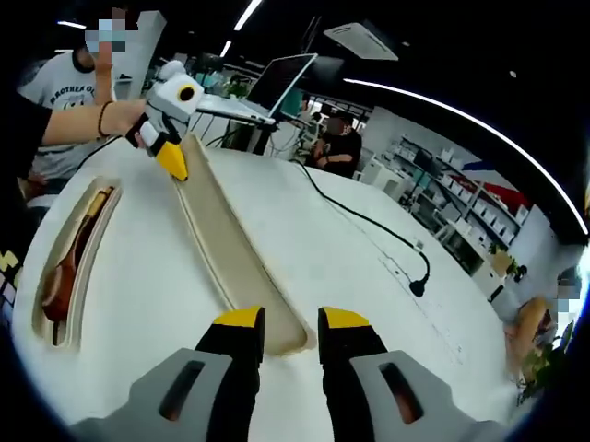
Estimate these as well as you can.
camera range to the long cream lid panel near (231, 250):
156 mm.
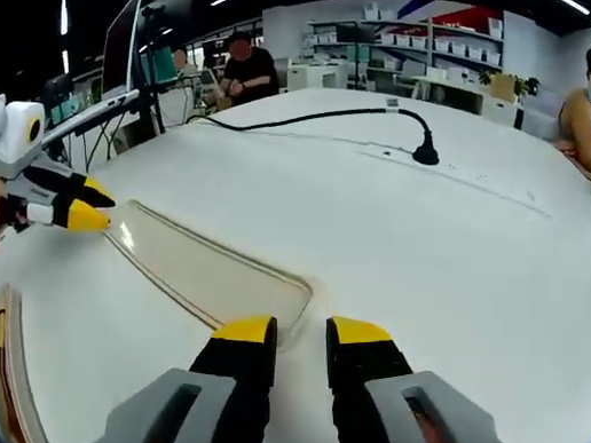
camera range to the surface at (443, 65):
2945 mm.
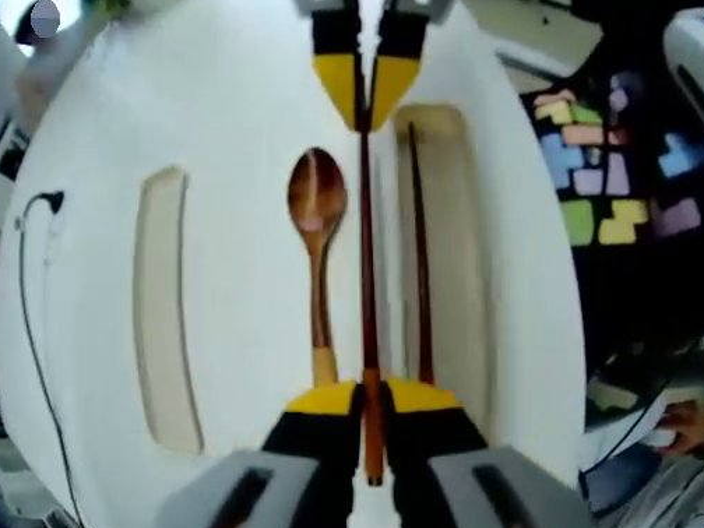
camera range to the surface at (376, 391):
117 mm.
